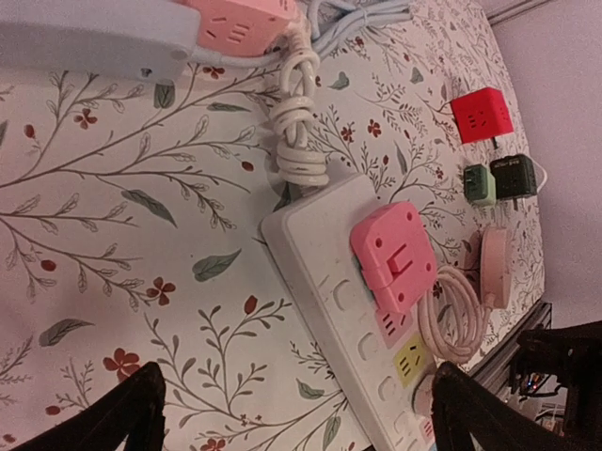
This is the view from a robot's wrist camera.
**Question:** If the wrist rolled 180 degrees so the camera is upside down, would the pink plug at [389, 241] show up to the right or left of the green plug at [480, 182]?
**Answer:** right

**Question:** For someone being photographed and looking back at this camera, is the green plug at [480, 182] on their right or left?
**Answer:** left

